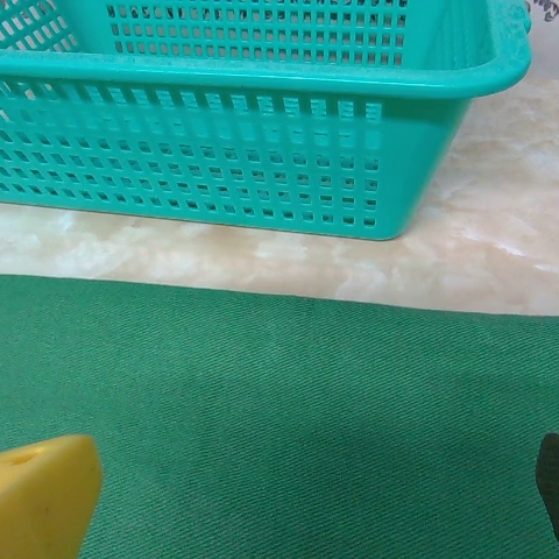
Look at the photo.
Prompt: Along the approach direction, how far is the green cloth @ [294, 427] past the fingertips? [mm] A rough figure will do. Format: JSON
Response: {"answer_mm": 68}

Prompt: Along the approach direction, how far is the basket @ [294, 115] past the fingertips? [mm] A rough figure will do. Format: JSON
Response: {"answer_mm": 122}

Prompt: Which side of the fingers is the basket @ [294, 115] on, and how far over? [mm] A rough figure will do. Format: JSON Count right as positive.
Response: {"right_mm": -11}

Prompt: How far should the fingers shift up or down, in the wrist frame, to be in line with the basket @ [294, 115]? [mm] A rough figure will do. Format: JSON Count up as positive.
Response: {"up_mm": 54}

